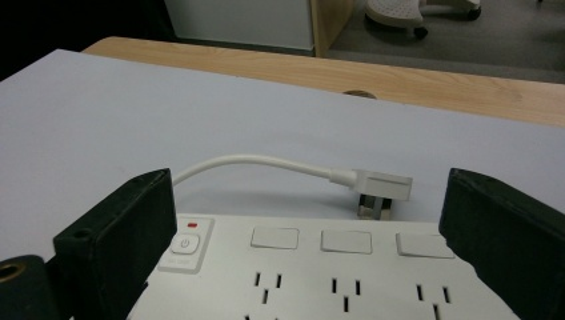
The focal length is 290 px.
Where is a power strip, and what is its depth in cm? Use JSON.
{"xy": [248, 268], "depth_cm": 17.3}
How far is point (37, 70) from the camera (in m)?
0.488
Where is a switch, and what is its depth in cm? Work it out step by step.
Position in the image: (340, 242)
Edge pixels: (321, 242), (371, 242)
Span in pixels = 371 - 321 = 50 px
Actual span ≈ 2.9 cm
Distance from the camera = focal length · actual span / span in pixels = 290 · 2.9 / 50 = 16.8 cm
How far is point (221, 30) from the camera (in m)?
1.574
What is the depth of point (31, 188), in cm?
28.8
